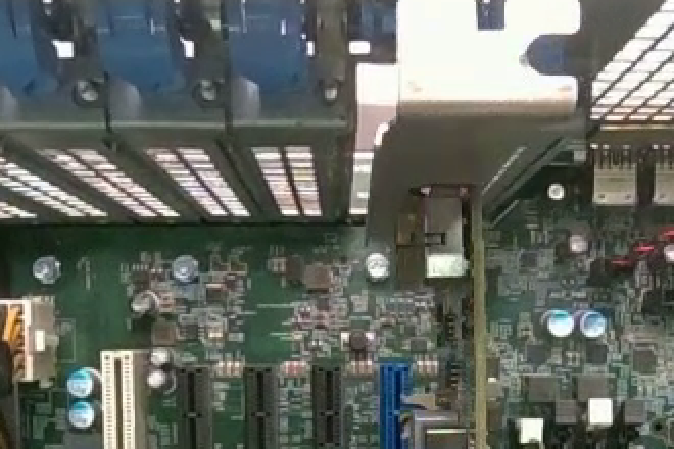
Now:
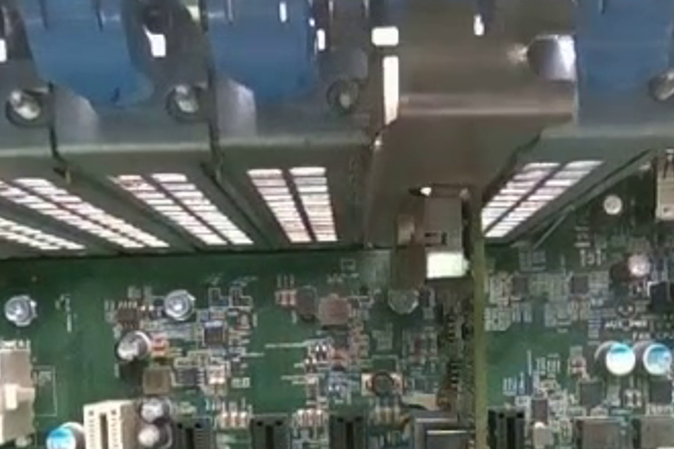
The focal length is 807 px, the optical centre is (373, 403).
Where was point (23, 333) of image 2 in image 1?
[48, 290]
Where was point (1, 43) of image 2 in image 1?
[70, 44]
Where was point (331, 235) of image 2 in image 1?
[317, 209]
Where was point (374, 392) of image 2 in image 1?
[351, 348]
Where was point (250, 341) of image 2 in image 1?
[244, 301]
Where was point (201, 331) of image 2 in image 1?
[202, 292]
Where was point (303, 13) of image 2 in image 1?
[297, 28]
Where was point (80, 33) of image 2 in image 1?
[136, 39]
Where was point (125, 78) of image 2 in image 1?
[165, 73]
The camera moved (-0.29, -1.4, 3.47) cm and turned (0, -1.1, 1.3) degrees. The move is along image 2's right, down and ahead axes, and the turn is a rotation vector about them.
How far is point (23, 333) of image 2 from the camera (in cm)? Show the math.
In image 1: (48, 290)
Lens distortion: small
With the camera's turn undone = (48, 290) rotated by (0, 1.1, -1.3) degrees = (63, 298)
Shift in x = 63 - 23 = 40 px
Pixels from centre = 63 - 373 = -310 px
Depth = (focal length * move right - pixels from centre * move ahead) / shift = (807 * (-0.29) - (-310) * 3.47) / 40 = (-234.03 - (-1075.7)) / 40 = 841.67 / 40 = 21.0 cm
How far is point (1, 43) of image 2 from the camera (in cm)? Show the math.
In image 1: (70, 44)
Lens distortion: small
With the camera's turn undone = (70, 44) rotated by (0, 1.1, -1.3) degrees = (80, 53)
Shift in x = 80 - 1 = 79 px
Pixels from centre = 80 - 373 = -293 px
Depth = (focal length * move right - pixels from centre * move ahead) / shift = (807 * (-0.29) - (-293) * 3.47) / 79 = (-234.03 - (-1016.71)) / 79 = 782.68 / 79 = 9.9 cm
